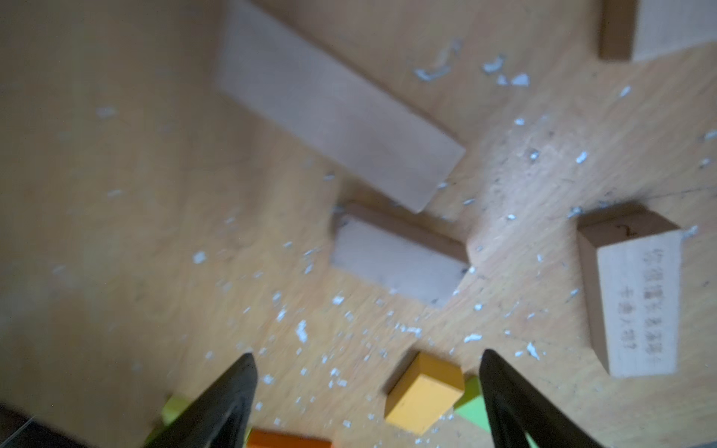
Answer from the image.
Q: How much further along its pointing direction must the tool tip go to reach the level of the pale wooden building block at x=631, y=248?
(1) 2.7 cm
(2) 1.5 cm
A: (2)
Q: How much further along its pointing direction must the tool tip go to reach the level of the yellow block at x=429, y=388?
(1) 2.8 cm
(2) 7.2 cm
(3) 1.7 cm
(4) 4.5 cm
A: (1)
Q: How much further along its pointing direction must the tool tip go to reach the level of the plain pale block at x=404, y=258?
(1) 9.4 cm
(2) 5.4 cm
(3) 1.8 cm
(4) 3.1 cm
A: (4)
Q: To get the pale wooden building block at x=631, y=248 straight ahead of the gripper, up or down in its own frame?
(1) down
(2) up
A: (2)
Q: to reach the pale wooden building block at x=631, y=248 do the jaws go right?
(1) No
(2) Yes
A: (2)
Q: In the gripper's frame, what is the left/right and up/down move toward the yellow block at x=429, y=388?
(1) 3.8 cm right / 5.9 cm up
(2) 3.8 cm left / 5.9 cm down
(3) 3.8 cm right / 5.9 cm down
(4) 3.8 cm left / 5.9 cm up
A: (3)
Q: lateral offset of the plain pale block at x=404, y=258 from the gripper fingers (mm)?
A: 18 mm right
